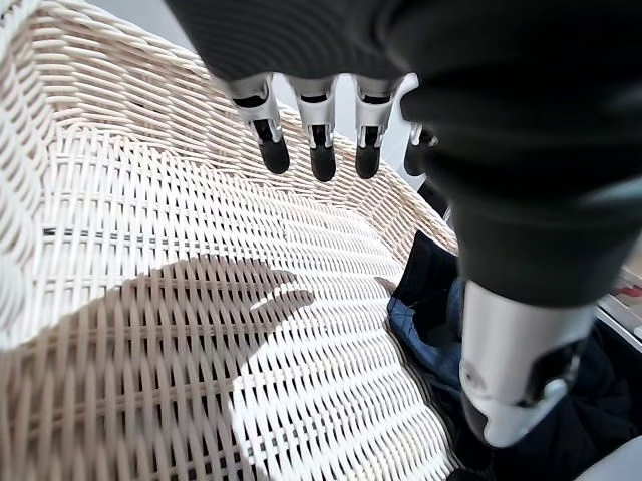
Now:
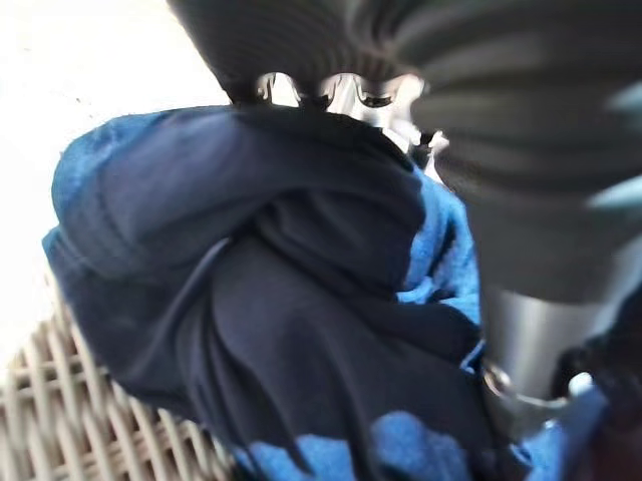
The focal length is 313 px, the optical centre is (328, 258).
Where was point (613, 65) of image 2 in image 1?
on the gripper
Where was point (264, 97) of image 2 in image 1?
on the gripper
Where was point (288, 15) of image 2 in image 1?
on the gripper
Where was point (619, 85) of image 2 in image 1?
on the gripper
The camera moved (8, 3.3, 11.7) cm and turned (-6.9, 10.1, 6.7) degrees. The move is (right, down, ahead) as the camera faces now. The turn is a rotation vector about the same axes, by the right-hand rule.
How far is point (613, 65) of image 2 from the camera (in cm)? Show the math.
Same point in image 1: it moves with the camera, so can't triangulate
Estimated depth ≈ 3.9 cm
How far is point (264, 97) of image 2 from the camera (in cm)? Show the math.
Same point in image 1: it moves with the camera, so can't triangulate
Estimated depth ≈ 10.0 cm
